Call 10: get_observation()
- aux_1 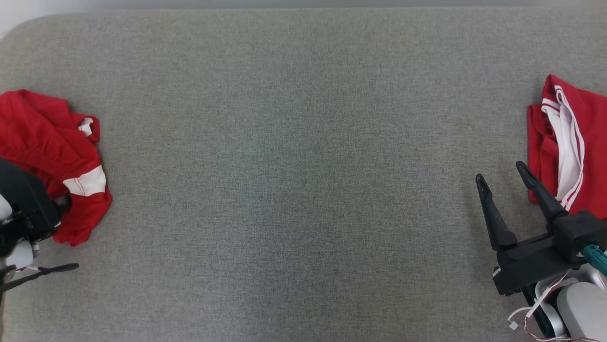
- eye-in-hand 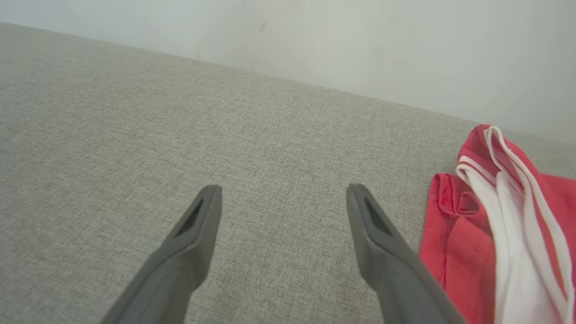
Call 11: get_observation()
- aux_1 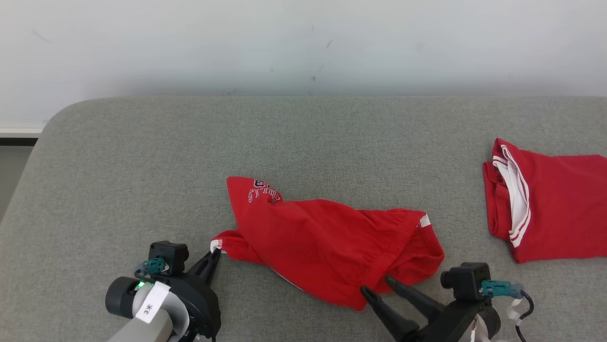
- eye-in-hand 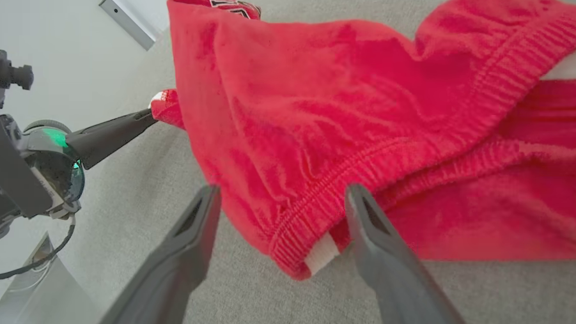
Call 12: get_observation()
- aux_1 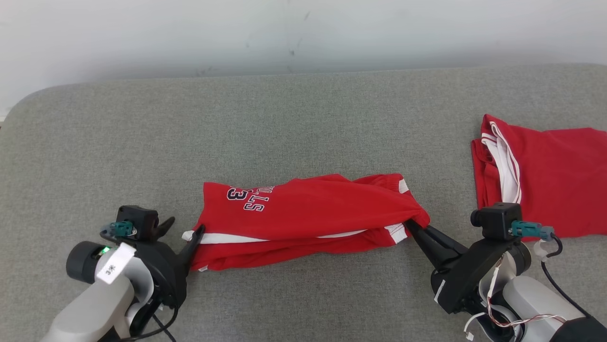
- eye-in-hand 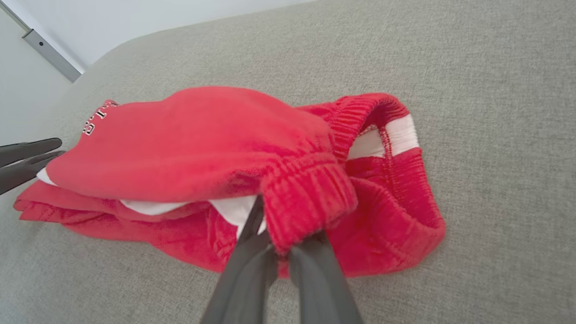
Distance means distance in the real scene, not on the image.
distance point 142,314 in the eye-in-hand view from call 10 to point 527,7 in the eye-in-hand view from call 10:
46.8cm
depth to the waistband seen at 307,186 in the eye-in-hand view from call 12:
8.2cm
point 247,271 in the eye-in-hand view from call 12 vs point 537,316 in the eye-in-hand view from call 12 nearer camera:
Point 247,271 in the eye-in-hand view from call 12
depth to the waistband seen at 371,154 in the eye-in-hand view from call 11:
12.4cm
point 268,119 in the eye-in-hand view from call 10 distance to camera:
23.9cm
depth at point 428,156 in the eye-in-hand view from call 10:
22.1cm
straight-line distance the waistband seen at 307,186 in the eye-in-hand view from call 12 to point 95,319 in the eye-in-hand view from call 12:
18.4cm
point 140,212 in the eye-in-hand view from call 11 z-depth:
26.9cm
